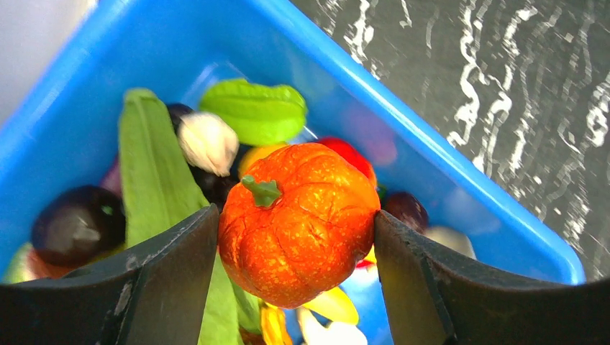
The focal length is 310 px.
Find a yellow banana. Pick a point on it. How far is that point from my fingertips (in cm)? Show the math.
Where the fingertips would meet: at (295, 214), depth ≈ 14.9 cm
Yellow banana: at (331, 305), depth ≈ 30.9 cm
Forward = object depth − fingertip depth = 30.9 − 14.9 = 16.0 cm
Right of the fingertips ≈ 3.4 cm
Down from the fingertips ≈ 11.0 cm
Total distance = √(forward² + right² + down²) = √(16.0² + 3.4² + 11.0²) = 19.7 cm
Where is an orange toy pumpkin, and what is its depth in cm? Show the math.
Location: (295, 226)
Edge pixels: (242, 181), (352, 271)
Apparent size = √((352 − 242)² + (271 − 181)²) = 142 px
True size ≈ 5.9 cm
Depth = focal length × true size ÷ apparent size = 310 × 5.9 ÷ 142 = 12.9 cm
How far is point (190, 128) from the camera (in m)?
0.23
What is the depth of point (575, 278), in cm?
23.2
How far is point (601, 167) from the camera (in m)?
0.37
